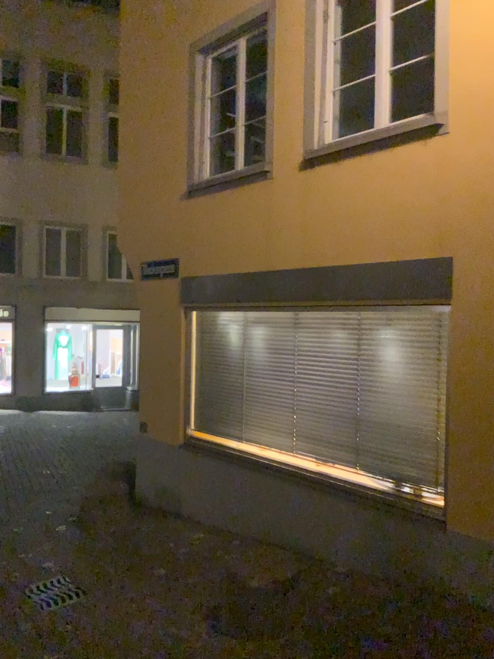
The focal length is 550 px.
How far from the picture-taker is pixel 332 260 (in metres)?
4.49

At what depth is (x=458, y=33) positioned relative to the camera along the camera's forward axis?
3.66 meters

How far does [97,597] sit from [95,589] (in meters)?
0.14

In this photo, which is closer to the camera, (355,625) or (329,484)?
(355,625)

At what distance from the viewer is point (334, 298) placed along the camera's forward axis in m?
4.48

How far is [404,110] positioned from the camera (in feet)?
13.5

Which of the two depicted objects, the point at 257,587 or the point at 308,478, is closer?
the point at 257,587

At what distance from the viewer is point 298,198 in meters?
4.75

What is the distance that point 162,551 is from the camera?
15.8 feet

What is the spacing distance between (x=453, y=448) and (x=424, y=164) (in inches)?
77.3

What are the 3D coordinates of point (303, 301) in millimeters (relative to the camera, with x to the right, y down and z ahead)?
(498, -182, 4754)

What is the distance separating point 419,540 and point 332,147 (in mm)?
3071

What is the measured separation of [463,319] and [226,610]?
2.51m

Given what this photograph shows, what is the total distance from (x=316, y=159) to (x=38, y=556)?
4.13 metres

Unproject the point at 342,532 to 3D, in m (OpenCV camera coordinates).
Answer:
(0.76, 1.67, 4.38)

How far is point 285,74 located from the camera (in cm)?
492

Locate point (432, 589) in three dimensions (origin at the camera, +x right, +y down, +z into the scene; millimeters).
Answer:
(1270, 1821, 3756)

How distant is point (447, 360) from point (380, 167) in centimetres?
152

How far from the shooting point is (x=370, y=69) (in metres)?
4.47

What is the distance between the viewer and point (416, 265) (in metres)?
3.92
